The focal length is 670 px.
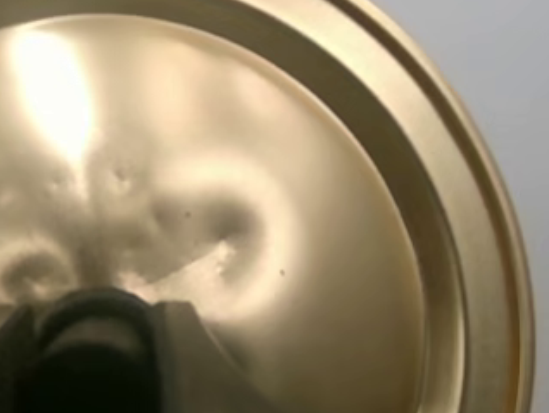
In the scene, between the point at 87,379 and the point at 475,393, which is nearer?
the point at 87,379

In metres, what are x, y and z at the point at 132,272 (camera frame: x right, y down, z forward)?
(-0.030, 0.014, 0.138)

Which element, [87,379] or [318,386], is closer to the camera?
[87,379]

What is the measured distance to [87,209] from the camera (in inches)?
5.36

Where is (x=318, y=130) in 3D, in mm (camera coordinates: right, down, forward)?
(9, -16, 145)

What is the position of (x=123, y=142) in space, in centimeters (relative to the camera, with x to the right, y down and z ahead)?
(-3.2, -1.3, 13.8)

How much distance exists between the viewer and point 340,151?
5.75 inches

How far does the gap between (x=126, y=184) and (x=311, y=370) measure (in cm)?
5.5

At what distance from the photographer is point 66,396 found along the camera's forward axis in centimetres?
11.2

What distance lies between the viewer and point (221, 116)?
14.1 cm

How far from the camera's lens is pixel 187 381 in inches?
3.50

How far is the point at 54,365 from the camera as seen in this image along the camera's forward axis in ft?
0.364

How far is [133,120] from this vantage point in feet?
0.453

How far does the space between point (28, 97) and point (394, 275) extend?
3.39 inches

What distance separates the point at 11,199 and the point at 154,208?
0.030m

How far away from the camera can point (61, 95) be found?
136 millimetres

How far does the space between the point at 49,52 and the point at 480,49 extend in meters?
0.316

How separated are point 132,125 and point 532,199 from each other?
34.9cm

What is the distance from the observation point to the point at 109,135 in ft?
0.450

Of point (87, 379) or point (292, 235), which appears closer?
point (87, 379)
